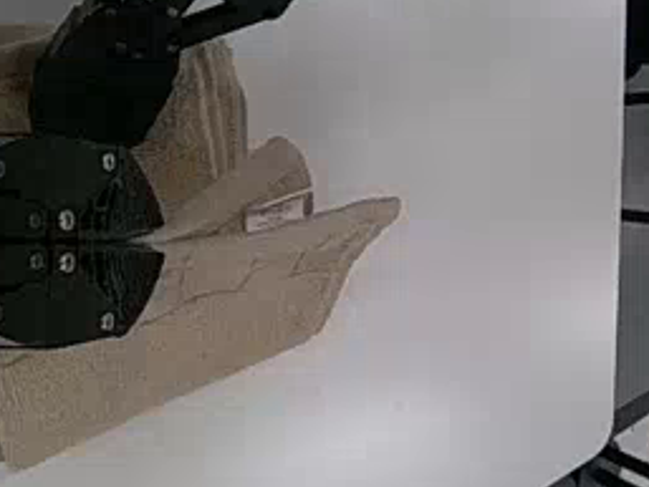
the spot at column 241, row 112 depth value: 343 millimetres
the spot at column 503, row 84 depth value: 483 millimetres
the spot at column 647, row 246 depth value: 2222 millimetres
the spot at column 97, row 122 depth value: 274 millimetres
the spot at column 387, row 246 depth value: 440 millimetres
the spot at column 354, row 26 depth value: 398 millimetres
